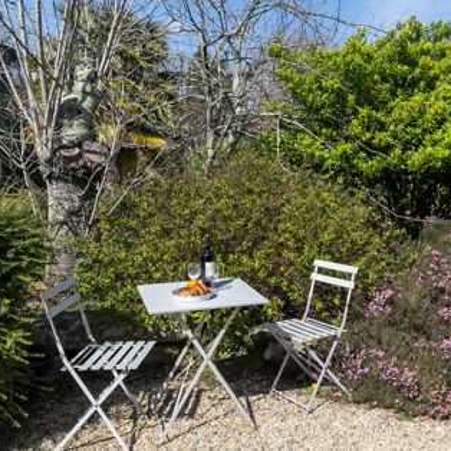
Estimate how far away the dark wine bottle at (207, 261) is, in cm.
339.1
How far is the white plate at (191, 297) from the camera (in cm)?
296.9
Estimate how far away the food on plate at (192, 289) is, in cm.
302.1
